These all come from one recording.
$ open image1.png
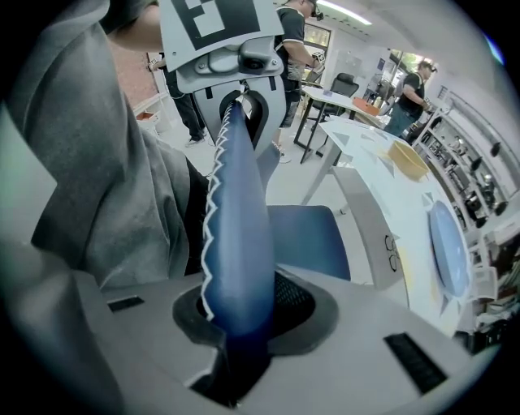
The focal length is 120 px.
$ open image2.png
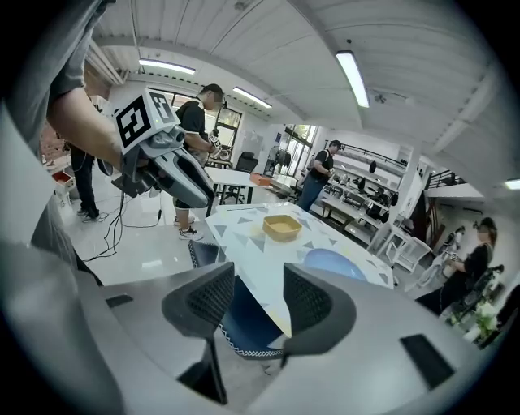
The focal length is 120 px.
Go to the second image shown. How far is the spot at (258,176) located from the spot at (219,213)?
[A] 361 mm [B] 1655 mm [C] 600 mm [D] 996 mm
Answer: [D]
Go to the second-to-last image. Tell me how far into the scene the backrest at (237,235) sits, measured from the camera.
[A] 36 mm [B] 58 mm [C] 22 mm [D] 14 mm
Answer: [B]
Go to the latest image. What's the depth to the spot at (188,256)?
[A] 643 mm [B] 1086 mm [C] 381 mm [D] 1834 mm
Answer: [B]
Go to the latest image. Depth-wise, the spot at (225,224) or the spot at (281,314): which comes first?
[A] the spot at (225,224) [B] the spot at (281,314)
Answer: [B]
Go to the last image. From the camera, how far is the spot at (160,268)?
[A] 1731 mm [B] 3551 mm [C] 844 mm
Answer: [C]
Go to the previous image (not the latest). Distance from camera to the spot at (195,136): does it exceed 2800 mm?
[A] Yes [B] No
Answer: [B]
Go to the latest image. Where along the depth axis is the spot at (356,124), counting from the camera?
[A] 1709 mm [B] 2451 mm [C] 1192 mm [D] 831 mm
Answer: [B]
